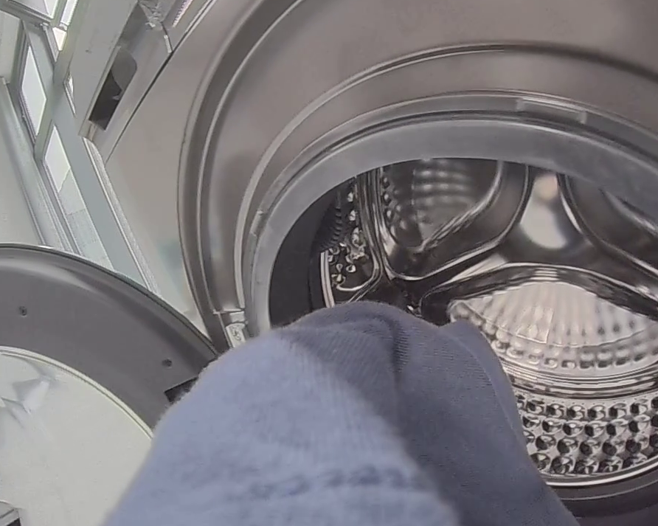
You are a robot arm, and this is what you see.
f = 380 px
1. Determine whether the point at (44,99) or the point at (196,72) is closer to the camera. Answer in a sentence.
Between the point at (196,72) and the point at (44,99), the nearer to the camera turns out to be the point at (196,72).
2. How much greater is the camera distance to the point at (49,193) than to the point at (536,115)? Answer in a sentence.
The point at (49,193) sits deeper in the scene than the point at (536,115), by 2948 millimeters.
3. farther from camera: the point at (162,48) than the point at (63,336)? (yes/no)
no
